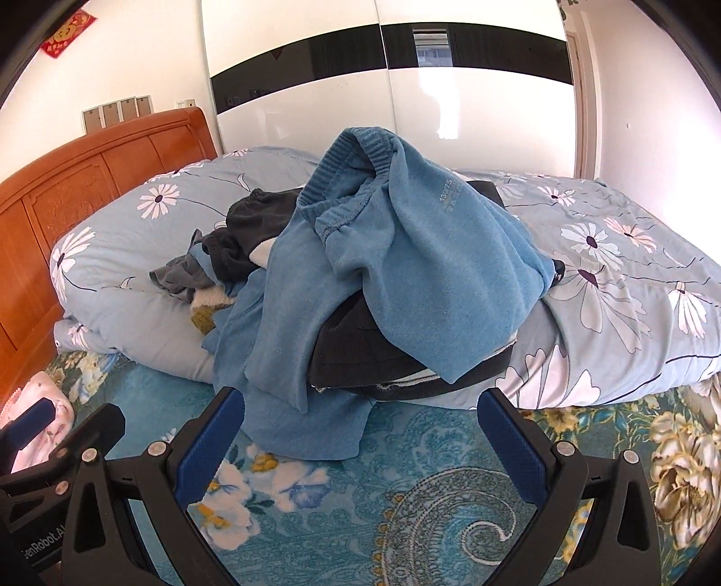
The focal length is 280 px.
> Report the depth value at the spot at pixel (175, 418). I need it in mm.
Approximately 294 mm.
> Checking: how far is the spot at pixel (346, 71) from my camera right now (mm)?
Approximately 1036 mm.
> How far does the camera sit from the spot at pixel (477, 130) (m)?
Approximately 1.100 m.
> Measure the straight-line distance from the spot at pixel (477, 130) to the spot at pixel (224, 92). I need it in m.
Approximately 1.487 m.
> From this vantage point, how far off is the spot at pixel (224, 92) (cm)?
Approximately 114.8 cm.
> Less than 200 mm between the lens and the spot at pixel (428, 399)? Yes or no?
No.
